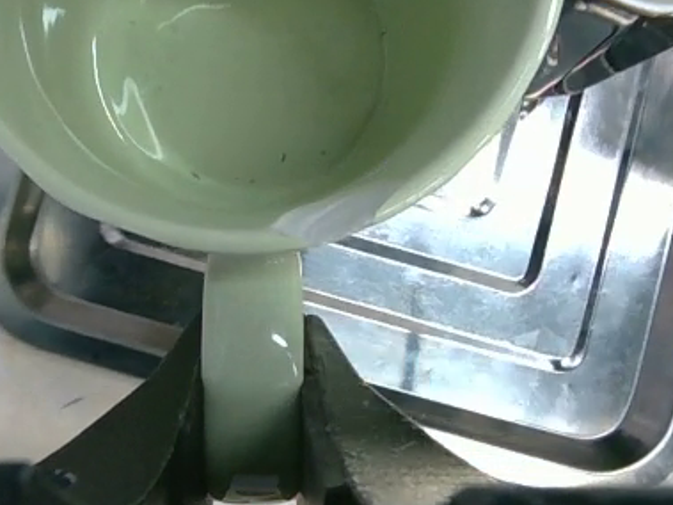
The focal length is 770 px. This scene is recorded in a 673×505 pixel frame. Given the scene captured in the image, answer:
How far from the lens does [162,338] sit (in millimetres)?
261

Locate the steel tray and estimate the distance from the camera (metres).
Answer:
(629, 344), 0.286 metres

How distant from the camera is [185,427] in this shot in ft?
0.306

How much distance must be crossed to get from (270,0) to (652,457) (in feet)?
0.687

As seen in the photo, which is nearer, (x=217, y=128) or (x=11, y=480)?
(x=11, y=480)

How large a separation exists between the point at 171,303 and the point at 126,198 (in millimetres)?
157

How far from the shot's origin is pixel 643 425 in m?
0.281

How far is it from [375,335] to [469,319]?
1.34 inches

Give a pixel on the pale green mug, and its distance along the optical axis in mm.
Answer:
[238, 6], 155 mm

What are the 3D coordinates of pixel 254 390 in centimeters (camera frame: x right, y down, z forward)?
(-1.2, 2.0, 11.4)

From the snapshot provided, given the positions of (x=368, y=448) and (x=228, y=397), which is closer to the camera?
(x=368, y=448)

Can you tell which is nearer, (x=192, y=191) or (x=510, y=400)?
(x=192, y=191)

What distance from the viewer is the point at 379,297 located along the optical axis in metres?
0.275

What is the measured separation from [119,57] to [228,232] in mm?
66

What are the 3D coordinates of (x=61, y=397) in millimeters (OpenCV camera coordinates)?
(-96, 50, 260)

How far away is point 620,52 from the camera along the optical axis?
208 mm

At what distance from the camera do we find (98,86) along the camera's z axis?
0.149 meters

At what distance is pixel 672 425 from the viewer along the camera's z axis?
279 mm

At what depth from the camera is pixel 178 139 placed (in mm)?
155
